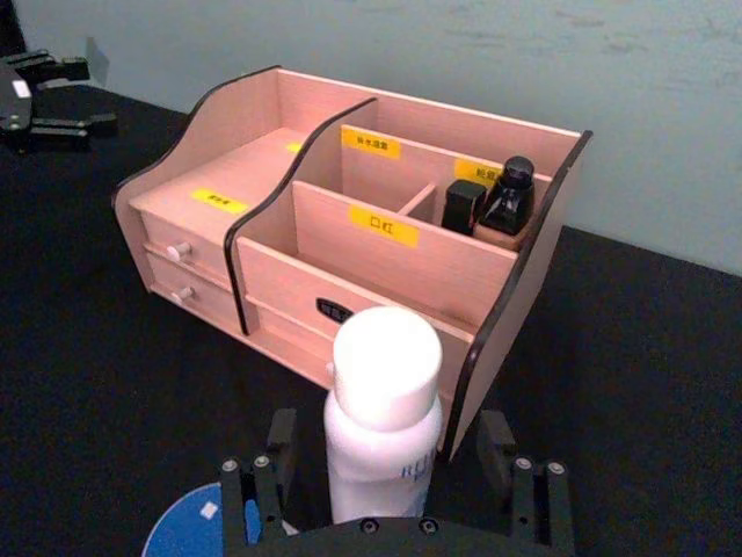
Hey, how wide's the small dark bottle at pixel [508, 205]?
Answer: Approximately 2.4cm
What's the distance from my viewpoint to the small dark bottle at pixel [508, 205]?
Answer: Approximately 25.8cm
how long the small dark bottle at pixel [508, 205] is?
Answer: Approximately 4.2cm
